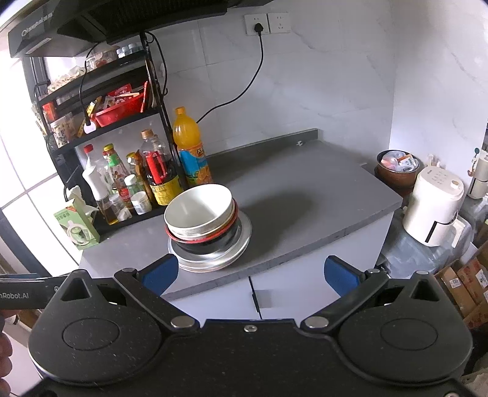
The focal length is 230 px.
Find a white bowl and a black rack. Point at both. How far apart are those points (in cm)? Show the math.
White bowl: pixel (202, 208), depth ≈ 53.2 cm
Black rack: pixel (134, 69), depth ≈ 54.2 cm
Offset in the image plane ≈ 48.6 cm
Depth offset = 54.2 - 53.2 = 1.0 cm
Total distance = √(offset in the image plane² + depth offset²) = √(48.6² + 1.0²) = 48.6 cm
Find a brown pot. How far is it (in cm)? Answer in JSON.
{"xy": [393, 178], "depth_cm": 89.9}
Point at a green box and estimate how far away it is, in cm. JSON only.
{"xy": [72, 218], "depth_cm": 53.0}
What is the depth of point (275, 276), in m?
0.544
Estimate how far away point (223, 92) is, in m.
0.742
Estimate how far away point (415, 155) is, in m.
0.977
